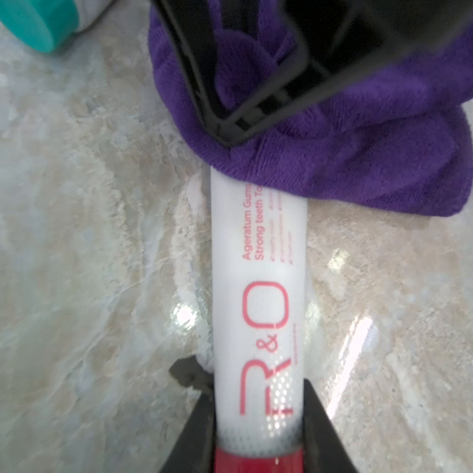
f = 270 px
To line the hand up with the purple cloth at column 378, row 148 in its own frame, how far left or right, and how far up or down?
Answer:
4.8 cm to the right; 7.0 cm up.
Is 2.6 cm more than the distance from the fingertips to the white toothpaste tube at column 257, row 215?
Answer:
No.
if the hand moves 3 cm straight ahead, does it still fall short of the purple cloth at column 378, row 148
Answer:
Yes.
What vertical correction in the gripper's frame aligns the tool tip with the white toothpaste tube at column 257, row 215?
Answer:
5.3 cm up.
